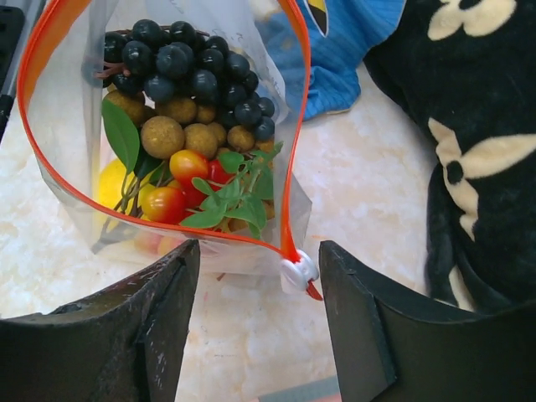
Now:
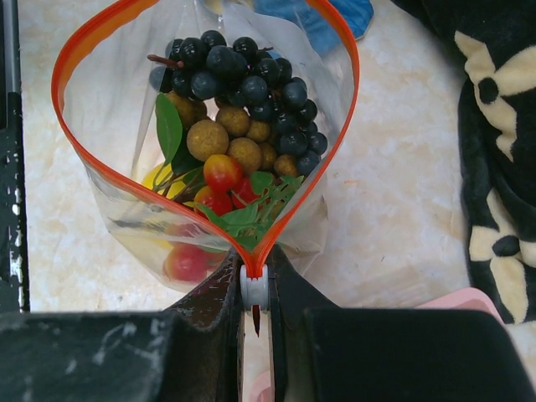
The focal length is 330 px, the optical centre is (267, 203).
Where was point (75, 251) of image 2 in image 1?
[19, 258]
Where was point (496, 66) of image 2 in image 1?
[462, 151]
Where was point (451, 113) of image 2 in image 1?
[422, 190]
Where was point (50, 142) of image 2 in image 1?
[29, 147]
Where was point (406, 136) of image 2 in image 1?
[378, 204]
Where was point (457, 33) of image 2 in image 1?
[431, 119]
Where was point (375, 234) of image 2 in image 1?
hidden
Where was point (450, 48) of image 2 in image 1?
[424, 132]
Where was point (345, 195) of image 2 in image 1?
[312, 249]
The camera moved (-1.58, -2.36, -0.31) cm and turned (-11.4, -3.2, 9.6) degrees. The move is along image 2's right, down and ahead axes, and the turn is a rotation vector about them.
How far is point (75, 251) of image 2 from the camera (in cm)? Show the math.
Same point in image 1: (19, 258)
Lens distortion: small
Without the rotation = (19, 258) rotated by (11.4, 3.2, -9.6) degrees = (58, 228)
Shift in y = 228 - 251 = -23 px
Pixels from centre = 228 - 203 = 25 px
Depth = (focal length · move down - pixels from centre · move ahead) / shift = (330 · (-2.36) - 25 · (-0.31)) / (-23) = (-778.8 - (-7.75)) / (-23) = -771.05 / (-23) = 33.5 cm
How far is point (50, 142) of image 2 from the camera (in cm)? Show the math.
Same point in image 1: (29, 147)
Lens distortion: small
Without the rotation = (29, 147) rotated by (11.4, 3.2, -9.6) degrees = (35, 120)
Shift in y = 120 - 142 = -22 px
Pixels from centre = 120 - 203 = -83 px
Depth = (focal length · move down - pixels from centre · move ahead) / shift = (330 · (-2.36) - (-83) · (-0.31)) / (-22) = (-778.8 - 25.73) / (-22) = -804.53 / (-22) = 36.6 cm
